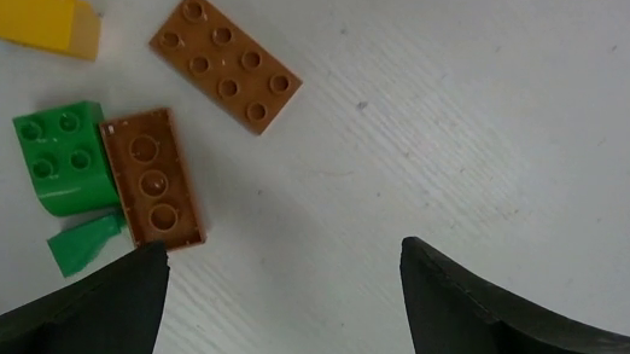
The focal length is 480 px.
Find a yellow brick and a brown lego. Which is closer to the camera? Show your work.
Yellow brick: pixel (58, 22), depth: about 18.3 cm
Brown lego: pixel (227, 64), depth: about 21.2 cm
Comparison: 18.3 < 21.2
Closer to the camera: yellow brick
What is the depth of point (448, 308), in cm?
10.1
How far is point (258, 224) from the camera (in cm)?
23.2
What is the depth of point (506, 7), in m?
0.229
